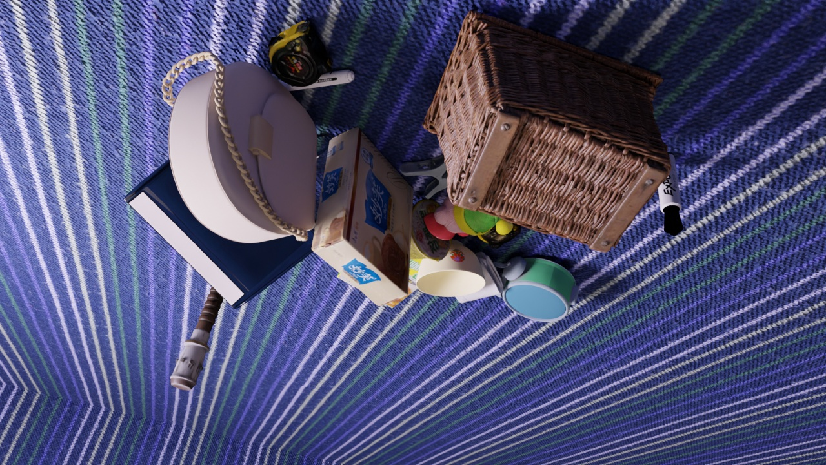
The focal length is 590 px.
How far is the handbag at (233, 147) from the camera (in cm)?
73.5
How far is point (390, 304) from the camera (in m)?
1.095
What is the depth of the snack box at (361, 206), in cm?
84.2
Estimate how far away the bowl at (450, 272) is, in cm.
101.9
